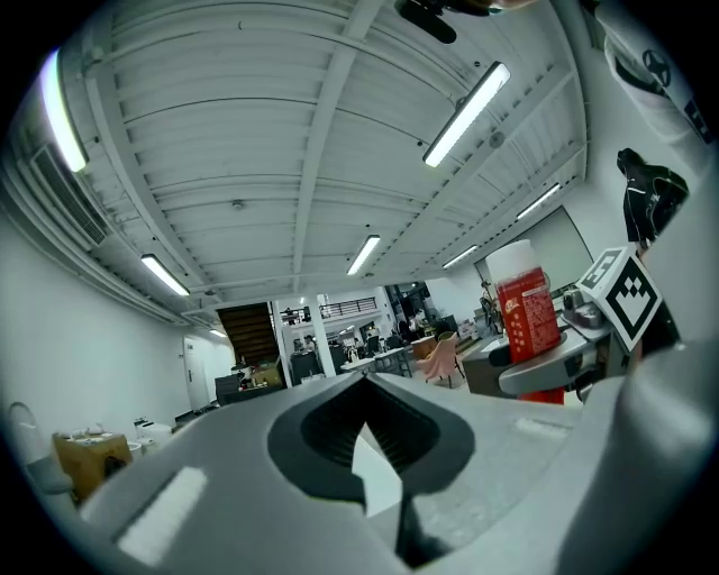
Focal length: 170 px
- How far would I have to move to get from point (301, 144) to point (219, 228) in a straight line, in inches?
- 54.6 inches
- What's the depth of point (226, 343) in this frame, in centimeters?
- 482.7 centimeters
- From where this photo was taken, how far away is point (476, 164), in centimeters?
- 157.2 centimeters
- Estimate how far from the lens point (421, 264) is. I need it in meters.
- 4.586 meters
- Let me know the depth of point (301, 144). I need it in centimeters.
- 116.2 centimeters
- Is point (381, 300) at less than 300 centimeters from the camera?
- no
